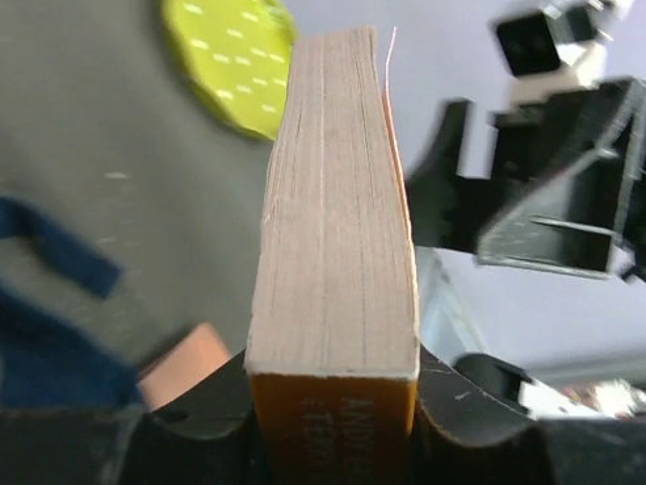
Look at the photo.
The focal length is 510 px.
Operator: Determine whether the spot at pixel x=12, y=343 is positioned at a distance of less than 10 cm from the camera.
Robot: No.
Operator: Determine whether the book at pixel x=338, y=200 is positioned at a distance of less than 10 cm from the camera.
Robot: Yes.
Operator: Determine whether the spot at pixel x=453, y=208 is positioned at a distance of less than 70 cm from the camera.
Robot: Yes.
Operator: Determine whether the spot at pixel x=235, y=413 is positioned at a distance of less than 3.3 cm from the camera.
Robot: No.
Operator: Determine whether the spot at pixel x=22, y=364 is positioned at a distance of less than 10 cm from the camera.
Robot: No.
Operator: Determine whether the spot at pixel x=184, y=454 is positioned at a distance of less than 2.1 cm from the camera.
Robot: No.
